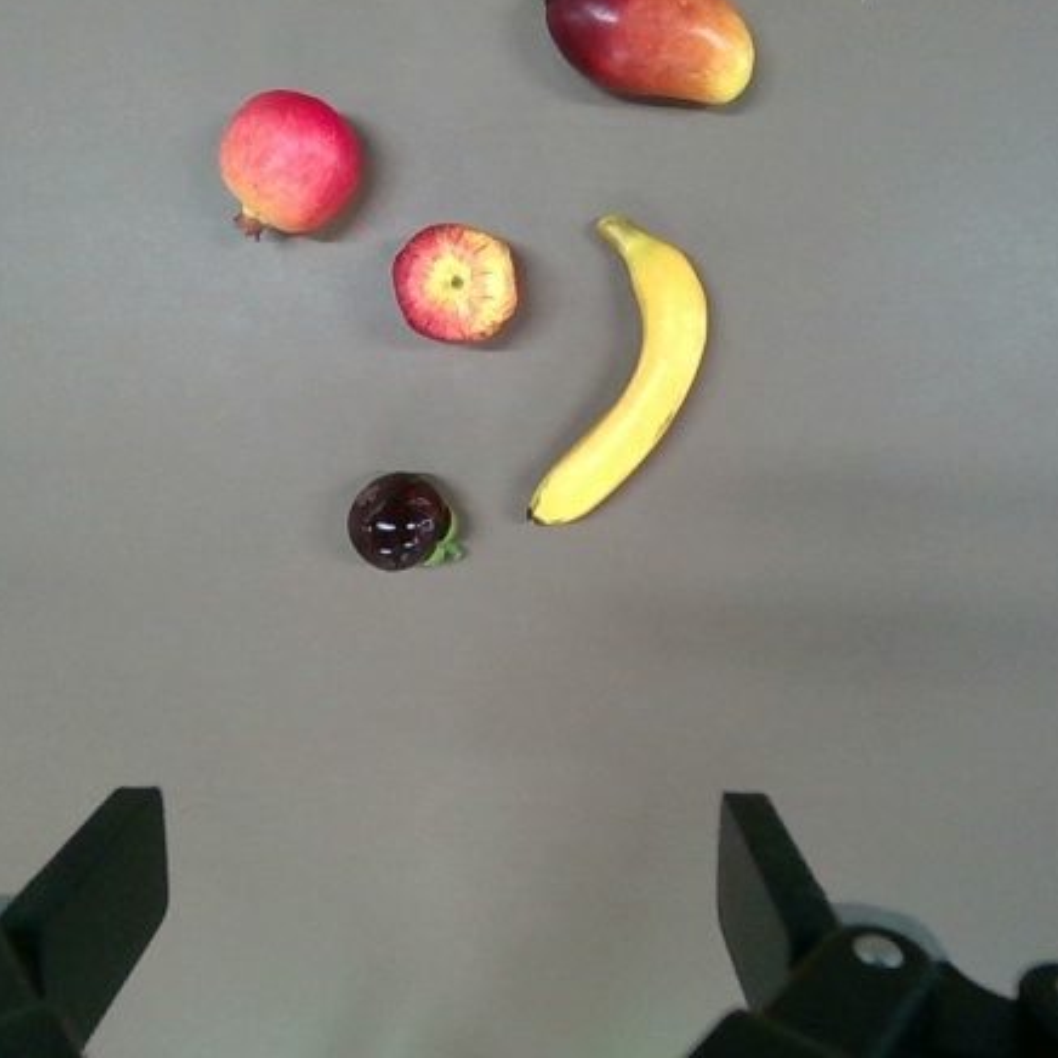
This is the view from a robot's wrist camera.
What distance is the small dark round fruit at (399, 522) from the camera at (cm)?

56 centimetres from the camera.

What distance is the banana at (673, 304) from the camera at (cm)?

54 centimetres from the camera.

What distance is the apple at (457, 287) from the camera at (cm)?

53 centimetres from the camera.

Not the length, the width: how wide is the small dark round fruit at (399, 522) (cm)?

Just about 6 centimetres.

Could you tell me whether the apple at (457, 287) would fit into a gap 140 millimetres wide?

yep

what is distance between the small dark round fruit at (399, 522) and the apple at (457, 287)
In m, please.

Straight line: 0.14 metres.

